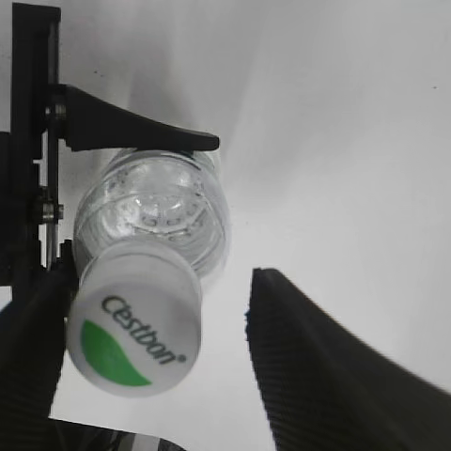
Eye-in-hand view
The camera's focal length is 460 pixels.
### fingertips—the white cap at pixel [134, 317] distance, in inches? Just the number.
0.7

